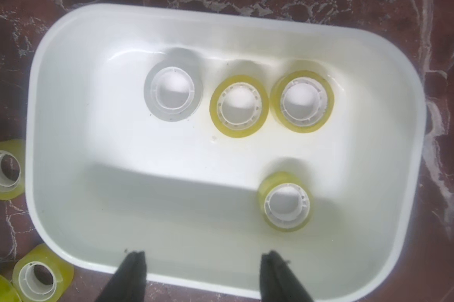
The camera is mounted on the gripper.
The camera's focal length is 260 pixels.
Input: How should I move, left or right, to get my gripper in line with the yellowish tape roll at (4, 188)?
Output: Left
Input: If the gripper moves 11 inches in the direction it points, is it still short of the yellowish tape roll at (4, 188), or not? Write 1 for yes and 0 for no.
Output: 0
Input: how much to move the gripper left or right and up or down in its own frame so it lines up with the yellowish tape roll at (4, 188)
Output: Left: 6.9 inches, then down: 2.7 inches
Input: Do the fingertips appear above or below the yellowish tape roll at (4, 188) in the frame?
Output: Below
